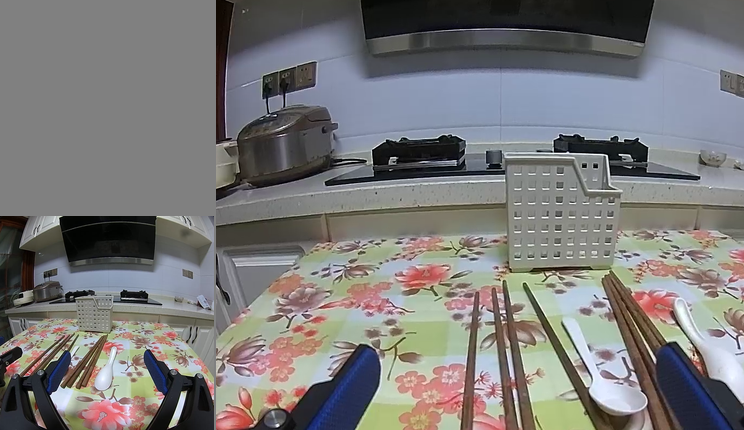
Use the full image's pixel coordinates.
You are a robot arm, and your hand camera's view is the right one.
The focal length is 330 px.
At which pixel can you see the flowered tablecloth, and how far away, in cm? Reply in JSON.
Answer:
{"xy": [358, 331], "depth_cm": 30.3}

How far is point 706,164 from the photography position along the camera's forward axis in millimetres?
1079

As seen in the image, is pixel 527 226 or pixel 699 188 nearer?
pixel 527 226

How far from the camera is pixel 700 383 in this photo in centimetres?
7.1

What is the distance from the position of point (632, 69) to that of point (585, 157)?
0.844m

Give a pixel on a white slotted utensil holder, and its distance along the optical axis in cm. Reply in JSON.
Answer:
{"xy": [561, 217], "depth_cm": 40.5}

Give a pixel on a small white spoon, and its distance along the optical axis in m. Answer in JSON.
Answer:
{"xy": [617, 399], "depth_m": 0.184}

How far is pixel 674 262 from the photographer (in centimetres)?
43.1

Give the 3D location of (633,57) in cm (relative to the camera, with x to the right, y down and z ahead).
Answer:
(53.9, -59.7, 103.5)

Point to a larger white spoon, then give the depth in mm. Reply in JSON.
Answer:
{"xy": [715, 352], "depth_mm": 206}

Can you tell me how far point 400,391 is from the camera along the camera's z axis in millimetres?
221

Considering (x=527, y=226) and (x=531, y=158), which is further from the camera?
(x=527, y=226)

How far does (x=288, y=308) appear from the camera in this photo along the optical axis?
35.0 centimetres

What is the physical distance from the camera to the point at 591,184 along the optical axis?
1.534 feet

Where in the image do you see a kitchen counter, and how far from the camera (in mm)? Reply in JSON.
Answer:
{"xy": [412, 193], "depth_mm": 555}

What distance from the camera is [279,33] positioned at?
101.3cm

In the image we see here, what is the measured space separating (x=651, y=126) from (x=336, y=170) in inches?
43.07

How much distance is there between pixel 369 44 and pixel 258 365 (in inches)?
39.56

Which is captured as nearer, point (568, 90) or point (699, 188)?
point (699, 188)

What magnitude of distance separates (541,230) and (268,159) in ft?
2.527

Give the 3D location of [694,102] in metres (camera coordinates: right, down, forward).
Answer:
(0.819, -0.473, 1.064)

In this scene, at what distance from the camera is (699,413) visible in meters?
0.065
